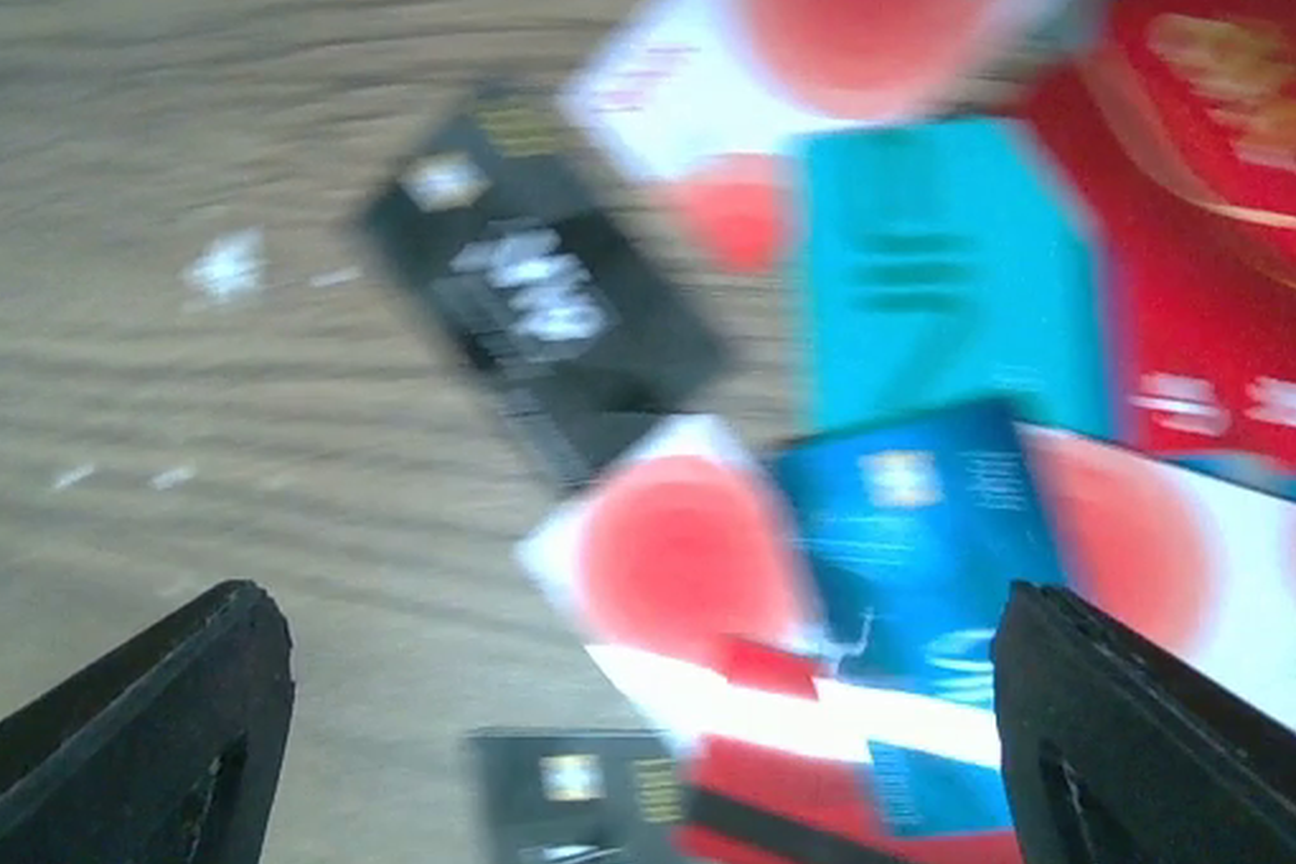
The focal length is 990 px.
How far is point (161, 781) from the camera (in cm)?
7.6
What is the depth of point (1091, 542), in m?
0.19
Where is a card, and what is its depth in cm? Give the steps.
Position in the image: (588, 349)
Opposite edges: (428, 137), (651, 427)
Apparent size = sqrt((651 - 428)^2 + (427 - 137)^2) = 366 px
Physical size ≈ 8.3 cm
Distance = focal length * physical size / apparent size = 990 * 8.3 / 366 = 22.5 cm
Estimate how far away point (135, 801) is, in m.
0.07
